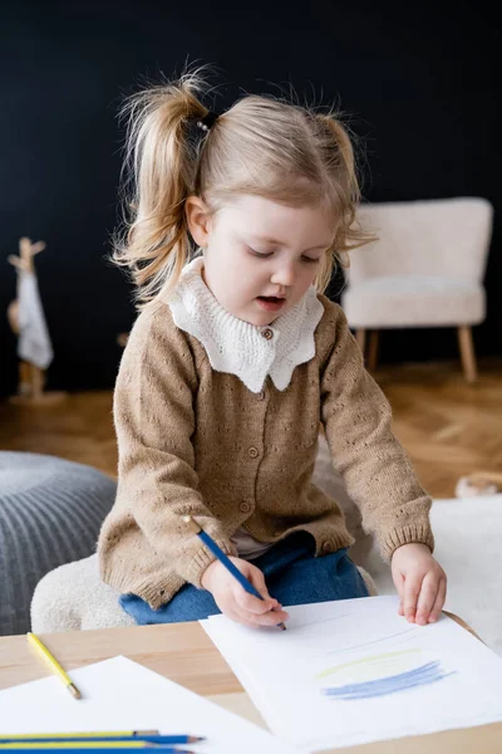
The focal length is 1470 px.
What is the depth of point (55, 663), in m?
1.147
